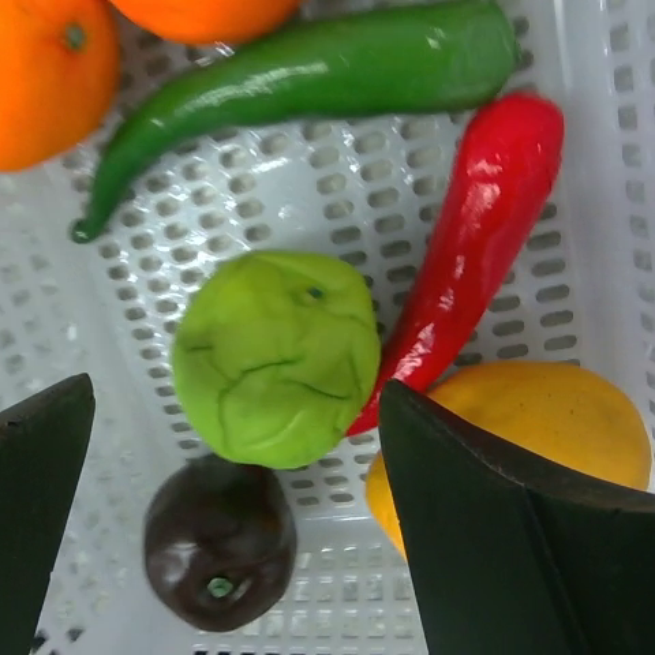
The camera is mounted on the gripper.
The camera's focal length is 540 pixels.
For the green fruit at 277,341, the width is 6.3 cm.
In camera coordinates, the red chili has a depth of 14.5 cm.
